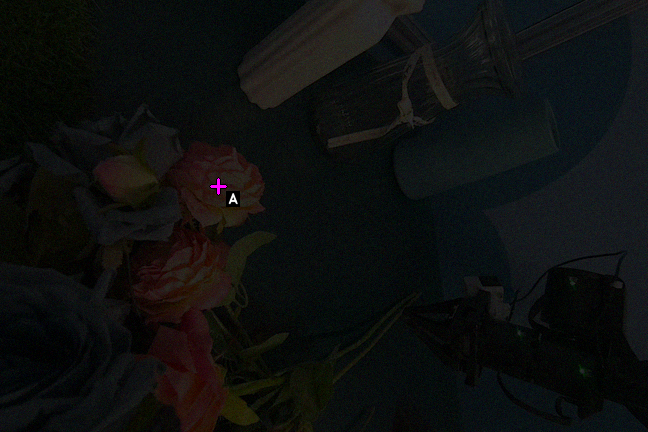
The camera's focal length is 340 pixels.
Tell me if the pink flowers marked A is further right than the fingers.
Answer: Nope.
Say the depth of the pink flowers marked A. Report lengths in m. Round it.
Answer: Approximately 0.22m.
